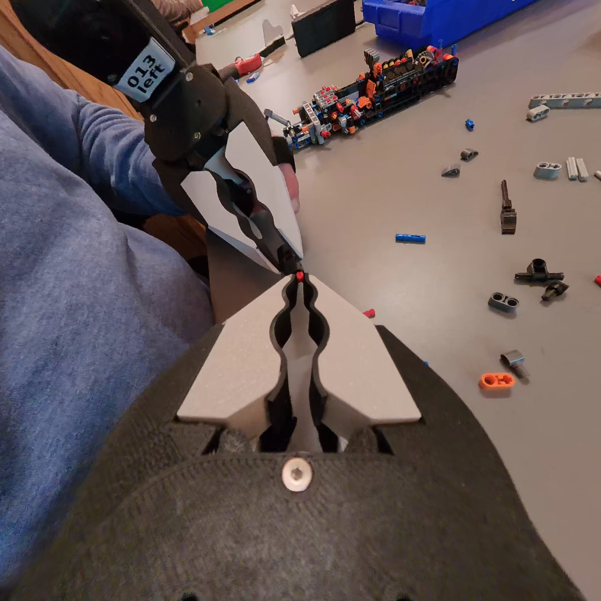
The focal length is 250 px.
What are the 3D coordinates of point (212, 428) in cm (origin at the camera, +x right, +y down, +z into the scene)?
(-2.1, 3.1, 6.1)

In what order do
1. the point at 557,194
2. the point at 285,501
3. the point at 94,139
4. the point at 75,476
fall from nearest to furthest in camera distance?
the point at 285,501, the point at 75,476, the point at 557,194, the point at 94,139

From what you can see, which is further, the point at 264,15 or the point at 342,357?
the point at 264,15

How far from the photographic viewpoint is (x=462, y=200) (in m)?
0.222

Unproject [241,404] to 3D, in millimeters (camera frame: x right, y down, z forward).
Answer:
(-15, 27, 67)

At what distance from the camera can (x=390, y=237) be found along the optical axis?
226 mm

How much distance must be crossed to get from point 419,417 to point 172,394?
0.065 meters

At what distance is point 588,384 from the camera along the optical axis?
133 mm

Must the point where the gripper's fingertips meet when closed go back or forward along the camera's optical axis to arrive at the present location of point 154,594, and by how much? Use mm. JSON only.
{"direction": "back", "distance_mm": 116}

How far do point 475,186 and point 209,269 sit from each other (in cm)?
27.3

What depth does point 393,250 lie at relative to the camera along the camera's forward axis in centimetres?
21.7

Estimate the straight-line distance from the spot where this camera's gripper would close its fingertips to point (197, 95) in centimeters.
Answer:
15.2

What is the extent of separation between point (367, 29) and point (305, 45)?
0.132m

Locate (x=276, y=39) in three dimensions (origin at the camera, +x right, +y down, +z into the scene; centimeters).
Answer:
(-6.2, -68.0, 65.7)

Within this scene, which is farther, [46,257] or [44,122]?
[44,122]

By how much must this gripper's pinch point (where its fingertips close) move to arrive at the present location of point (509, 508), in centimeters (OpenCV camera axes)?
(4.0, 5.5, -10.4)

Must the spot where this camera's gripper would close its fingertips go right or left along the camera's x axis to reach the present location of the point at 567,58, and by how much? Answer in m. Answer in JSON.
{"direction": "right", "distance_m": 0.291}

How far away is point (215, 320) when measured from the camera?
245 mm

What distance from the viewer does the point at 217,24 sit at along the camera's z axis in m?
1.304

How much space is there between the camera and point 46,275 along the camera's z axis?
0.155 metres

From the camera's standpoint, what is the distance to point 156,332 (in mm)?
189

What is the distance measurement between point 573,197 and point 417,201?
0.108 m

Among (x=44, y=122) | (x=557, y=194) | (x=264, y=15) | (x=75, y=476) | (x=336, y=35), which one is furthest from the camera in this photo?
(x=264, y=15)

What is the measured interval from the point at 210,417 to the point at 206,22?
6.227 ft

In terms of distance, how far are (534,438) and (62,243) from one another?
306 millimetres

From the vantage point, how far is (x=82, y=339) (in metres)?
0.148
